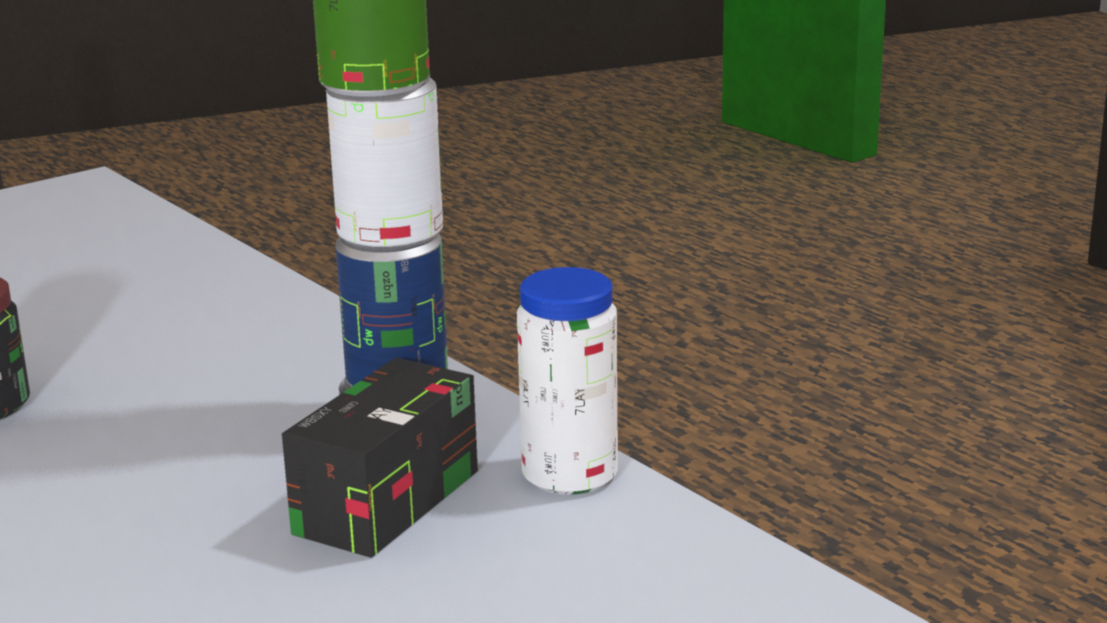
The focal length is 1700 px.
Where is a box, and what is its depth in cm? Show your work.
Pixel: (380, 455)
Edge pixels: (289, 520), (473, 397)
Span in the image = √((473 - 289)² + (520 - 397)²) = 221 px
Actual span ≈ 14.8 cm
Distance from the camera = focal length · actual span / span in the image = 1700 · 14.8 / 221 = 113.8 cm
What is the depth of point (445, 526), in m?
1.107
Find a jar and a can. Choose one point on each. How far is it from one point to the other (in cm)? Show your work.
Jar: at (568, 379), depth ≈ 110.3 cm
Can: at (386, 168), depth ≈ 113.8 cm
Gap in the image plane ≈ 18.5 cm
Depth gap = 113.8 - 110.3 = 3.5 cm
Total distance = √(gap in the image plane² + depth gap²) = √(18.5² + 3.5²) = 18.8 cm
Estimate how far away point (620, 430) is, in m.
2.863
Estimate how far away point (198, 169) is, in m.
4.207
